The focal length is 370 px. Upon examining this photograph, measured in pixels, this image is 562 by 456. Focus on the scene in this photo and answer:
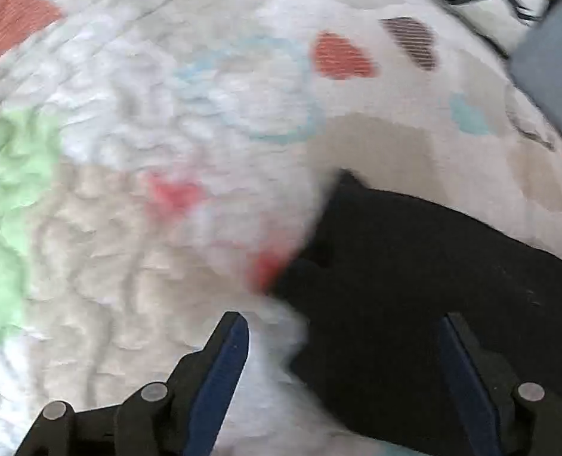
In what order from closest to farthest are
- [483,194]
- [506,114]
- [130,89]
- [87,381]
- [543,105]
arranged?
1. [87,381]
2. [130,89]
3. [483,194]
4. [506,114]
5. [543,105]

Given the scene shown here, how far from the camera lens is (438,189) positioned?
0.815 feet

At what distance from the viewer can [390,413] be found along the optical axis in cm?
14.8

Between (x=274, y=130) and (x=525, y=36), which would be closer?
(x=274, y=130)

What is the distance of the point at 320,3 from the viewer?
27.4cm

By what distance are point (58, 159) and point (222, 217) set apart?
81mm

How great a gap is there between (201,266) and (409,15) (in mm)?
346

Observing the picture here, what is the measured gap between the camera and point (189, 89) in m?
0.19

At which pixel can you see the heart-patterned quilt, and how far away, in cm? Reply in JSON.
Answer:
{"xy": [106, 178], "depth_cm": 14.5}

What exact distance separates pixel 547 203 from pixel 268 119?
30.2 cm

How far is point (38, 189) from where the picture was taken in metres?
0.13

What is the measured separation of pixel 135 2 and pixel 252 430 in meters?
0.24

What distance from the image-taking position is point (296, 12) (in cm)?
25.6

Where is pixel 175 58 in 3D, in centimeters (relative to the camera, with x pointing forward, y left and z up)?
(18.8, 6.4, 9.5)

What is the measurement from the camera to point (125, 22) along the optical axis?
0.587 ft

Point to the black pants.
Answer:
[440, 297]

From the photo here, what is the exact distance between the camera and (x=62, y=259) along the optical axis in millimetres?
128

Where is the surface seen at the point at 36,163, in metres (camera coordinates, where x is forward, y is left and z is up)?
(0.133, 0.108, 0.027)
